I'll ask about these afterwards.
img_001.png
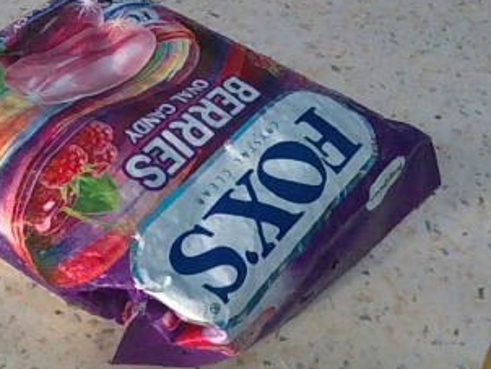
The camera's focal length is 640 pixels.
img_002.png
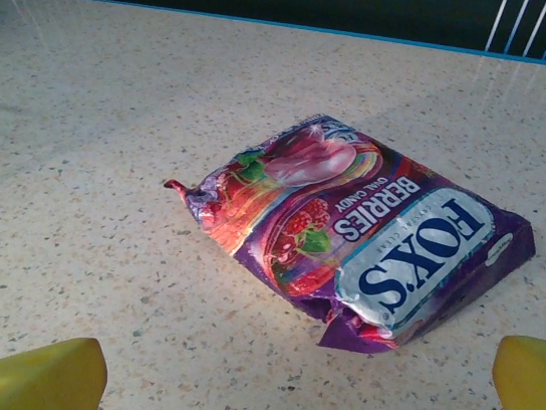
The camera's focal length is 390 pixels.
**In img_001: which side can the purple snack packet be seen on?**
left

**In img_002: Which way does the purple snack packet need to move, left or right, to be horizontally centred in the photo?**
left

